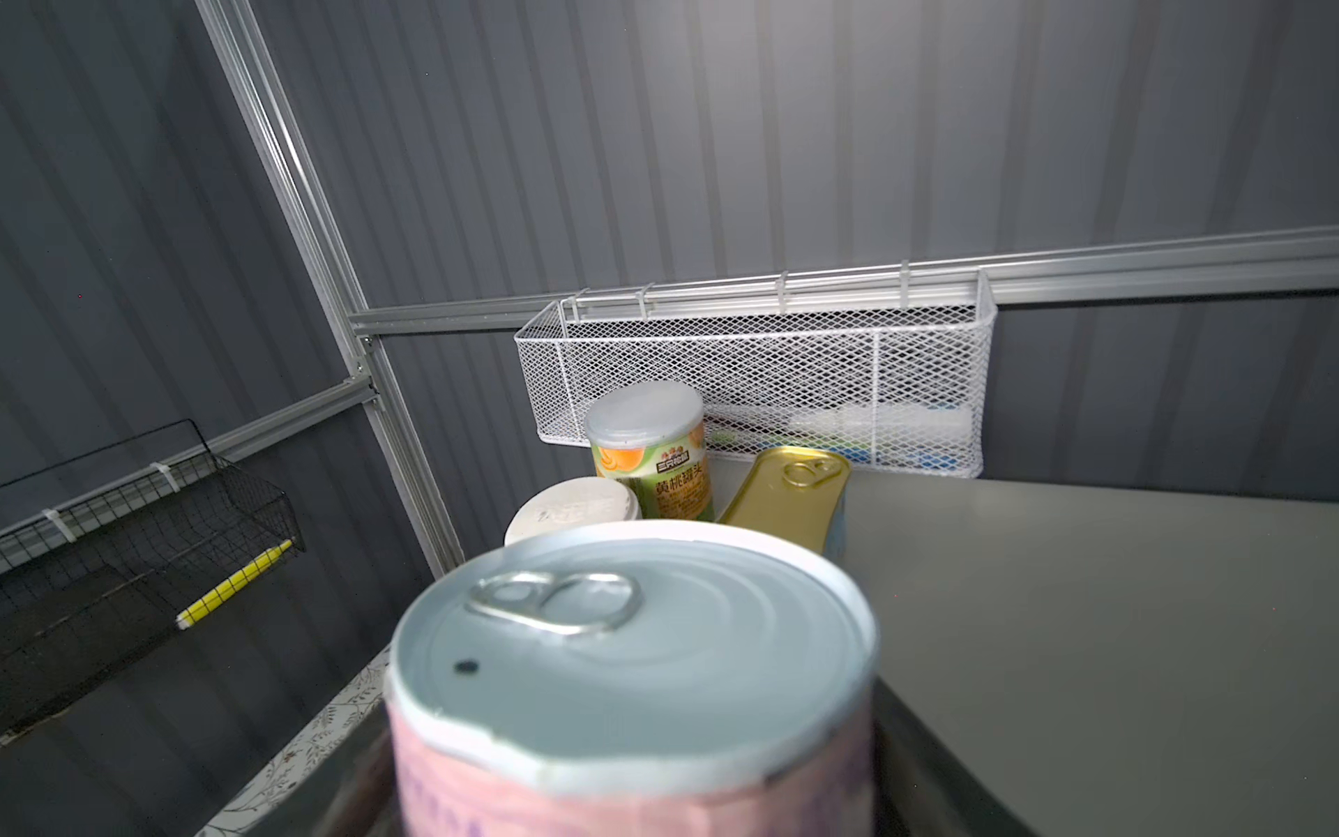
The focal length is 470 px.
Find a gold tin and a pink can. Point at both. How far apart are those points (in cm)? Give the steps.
Gold tin: at (788, 501), depth ≈ 25.4 cm
Pink can: at (676, 620), depth ≈ 7.9 cm
Difference in the image plane ≈ 7.3 cm
Depth difference = 25.4 - 7.9 = 17.5 cm
Straight-line distance = √(difference in the image plane² + depth difference²) = √(7.3² + 17.5²) = 19.0 cm
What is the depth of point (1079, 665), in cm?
19.7
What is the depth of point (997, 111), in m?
0.329
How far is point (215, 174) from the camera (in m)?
0.598
